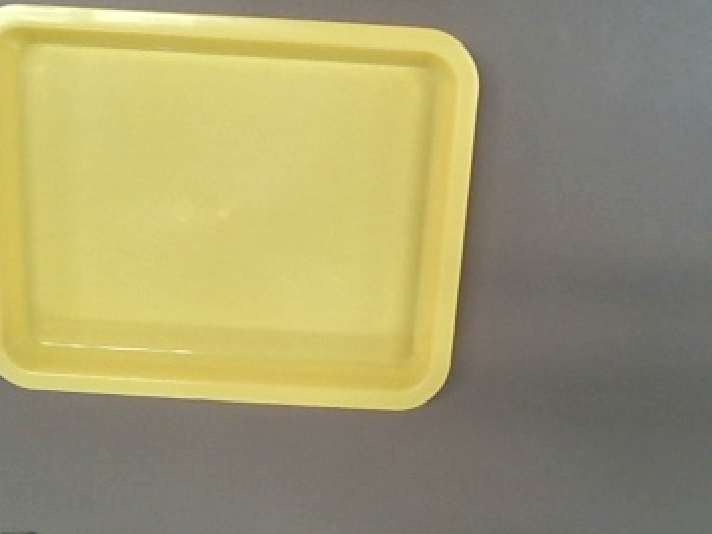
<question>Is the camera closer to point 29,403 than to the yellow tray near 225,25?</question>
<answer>no</answer>
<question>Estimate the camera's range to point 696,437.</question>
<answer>60.1 centimeters</answer>
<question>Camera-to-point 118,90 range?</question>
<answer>53.0 centimeters</answer>
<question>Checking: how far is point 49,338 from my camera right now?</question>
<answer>57.2 centimeters</answer>
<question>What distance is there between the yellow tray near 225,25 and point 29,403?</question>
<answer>31.7 centimeters</answer>
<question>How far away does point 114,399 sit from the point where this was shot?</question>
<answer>58.3 centimeters</answer>
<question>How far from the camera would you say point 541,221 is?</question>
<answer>56.0 centimeters</answer>
